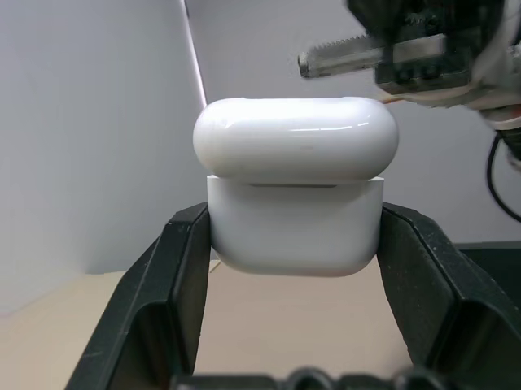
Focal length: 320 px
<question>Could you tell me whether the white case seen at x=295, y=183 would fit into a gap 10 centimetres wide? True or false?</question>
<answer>True.</answer>
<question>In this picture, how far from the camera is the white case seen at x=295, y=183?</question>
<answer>It's 8.0 centimetres away.</answer>
